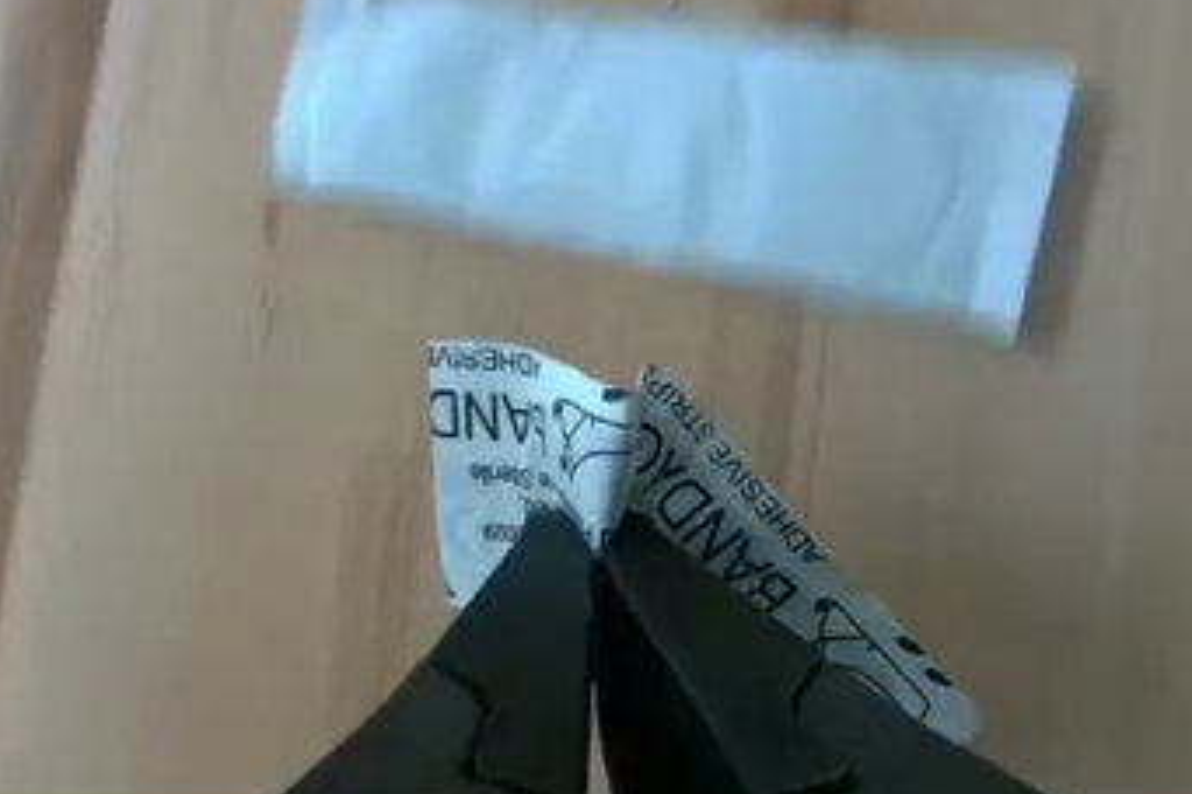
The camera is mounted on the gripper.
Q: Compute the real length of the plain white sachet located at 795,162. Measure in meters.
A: 0.091
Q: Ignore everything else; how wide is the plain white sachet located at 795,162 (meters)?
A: 0.029
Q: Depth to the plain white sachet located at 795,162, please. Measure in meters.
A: 0.126
